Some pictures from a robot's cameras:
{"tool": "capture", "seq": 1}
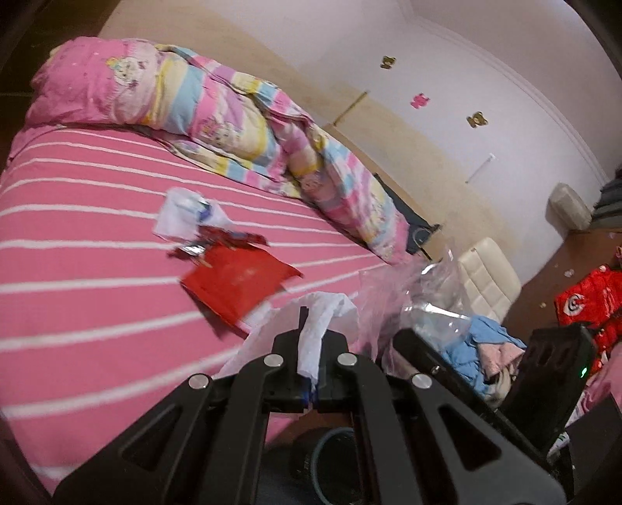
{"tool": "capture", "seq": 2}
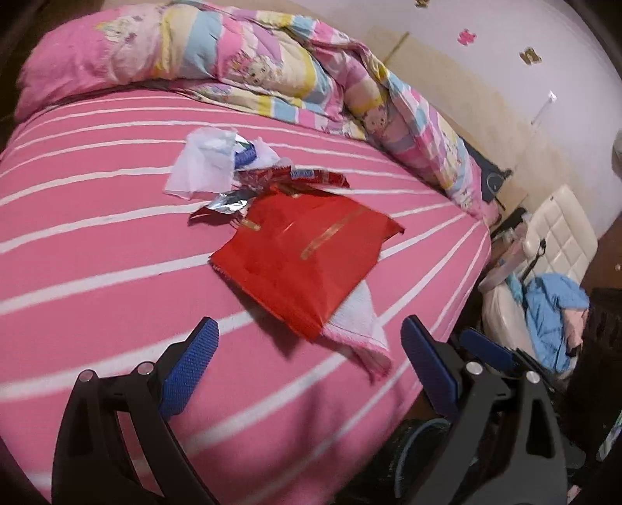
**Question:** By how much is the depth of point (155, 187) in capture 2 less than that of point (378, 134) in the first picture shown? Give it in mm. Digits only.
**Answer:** 1601

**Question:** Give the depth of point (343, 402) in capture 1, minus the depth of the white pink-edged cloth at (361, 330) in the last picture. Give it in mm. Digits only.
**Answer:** -118

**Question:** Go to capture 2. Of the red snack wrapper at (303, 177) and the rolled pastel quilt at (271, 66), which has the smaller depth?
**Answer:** red snack wrapper

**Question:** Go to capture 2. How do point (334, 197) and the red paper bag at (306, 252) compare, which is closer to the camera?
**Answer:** red paper bag at (306, 252)

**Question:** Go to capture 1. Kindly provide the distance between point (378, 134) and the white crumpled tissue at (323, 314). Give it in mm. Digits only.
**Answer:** 2088

